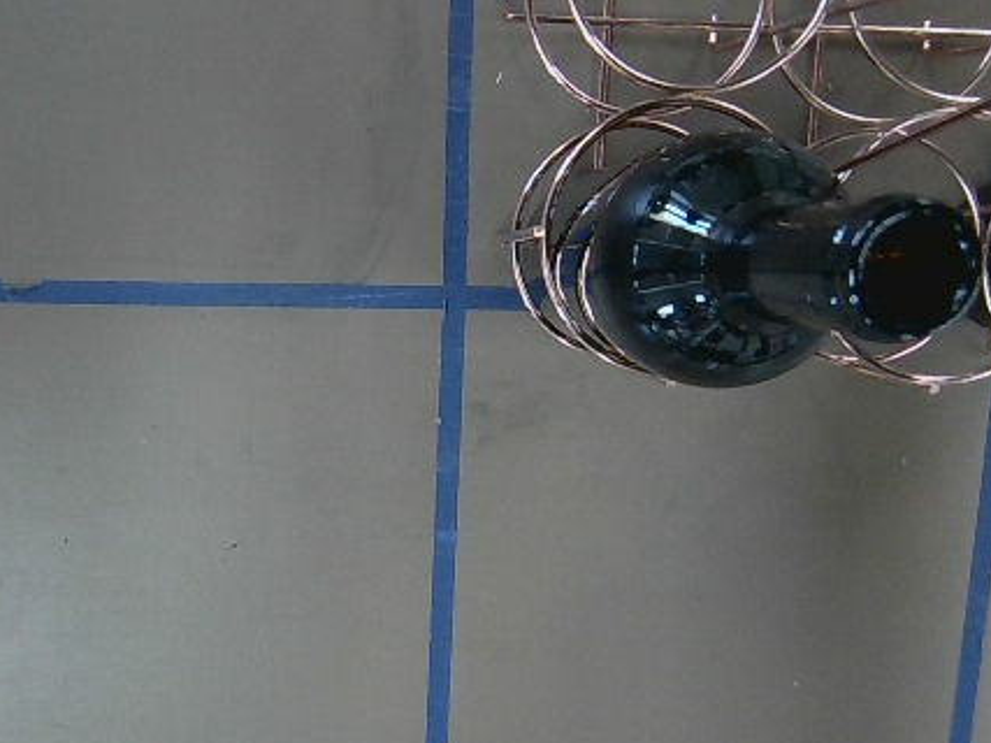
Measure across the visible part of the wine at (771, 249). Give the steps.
Real size ≈ 6.3 cm
Opposite edges: (741, 132), (801, 361)
Apparent size = √((801 − 741)² + (361 − 132)²) = 237 px
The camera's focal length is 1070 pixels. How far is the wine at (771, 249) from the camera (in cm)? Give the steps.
Distance from the camera = focal length × real size / apparent size = 1070 × 6.3 / 237 = 28.4 cm
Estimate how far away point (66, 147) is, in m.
0.441
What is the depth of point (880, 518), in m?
0.469
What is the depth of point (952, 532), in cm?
47.1
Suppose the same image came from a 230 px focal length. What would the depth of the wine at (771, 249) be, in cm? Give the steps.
Distance from the camera = focal length × real size / apparent size = 230 × 6.3 / 237 = 6.1 cm
